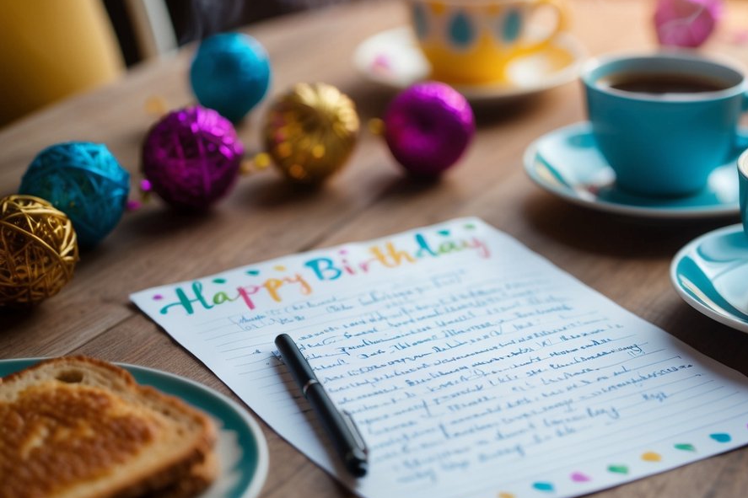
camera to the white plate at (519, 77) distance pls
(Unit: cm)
103.9 centimeters
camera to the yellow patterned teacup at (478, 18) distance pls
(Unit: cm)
99.7 centimeters
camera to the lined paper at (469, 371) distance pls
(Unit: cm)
66.4 centimeters
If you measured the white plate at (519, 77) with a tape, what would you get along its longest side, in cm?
15.7 centimeters
